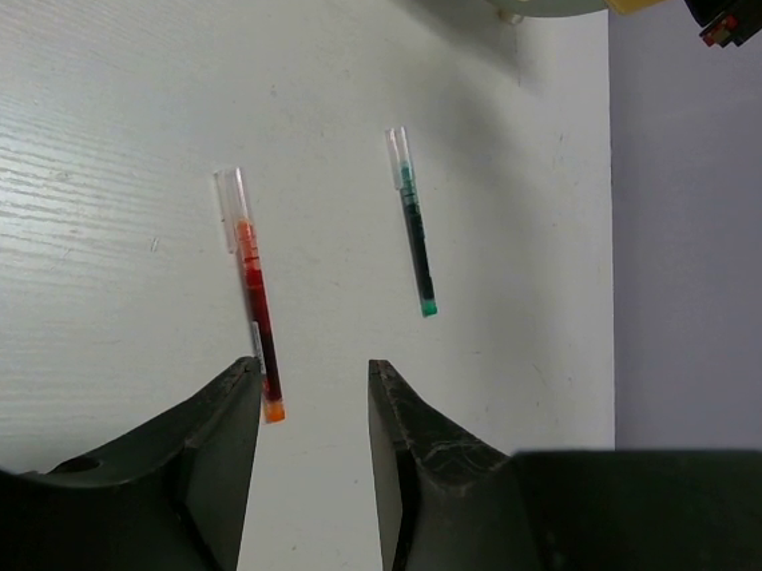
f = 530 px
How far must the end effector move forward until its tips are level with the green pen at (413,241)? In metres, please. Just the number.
0.21

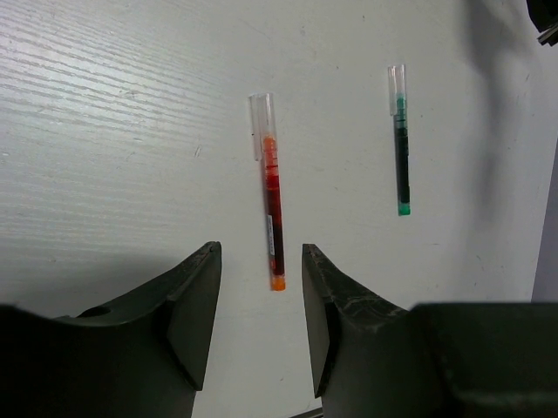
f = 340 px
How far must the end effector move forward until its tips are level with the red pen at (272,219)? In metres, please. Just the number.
0.07

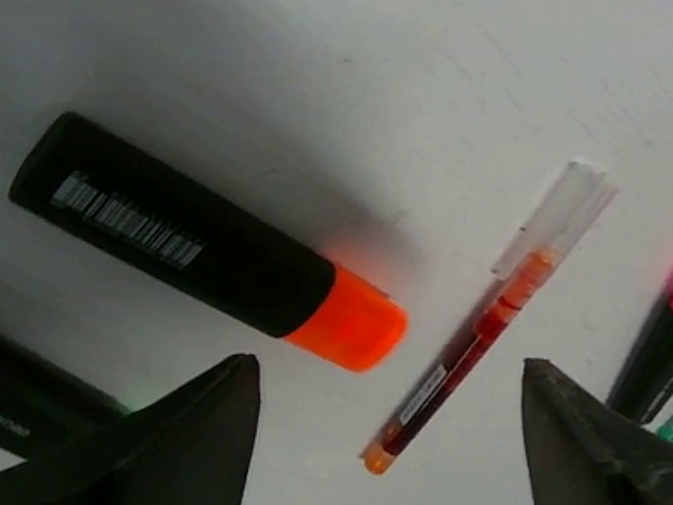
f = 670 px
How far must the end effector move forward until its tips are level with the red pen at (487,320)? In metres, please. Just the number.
0.05

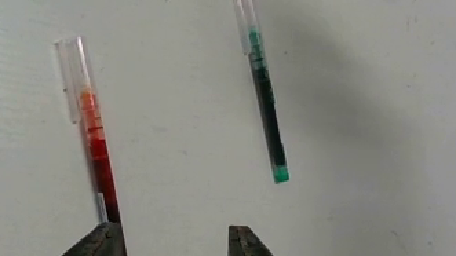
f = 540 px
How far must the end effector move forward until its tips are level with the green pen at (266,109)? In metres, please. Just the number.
0.21

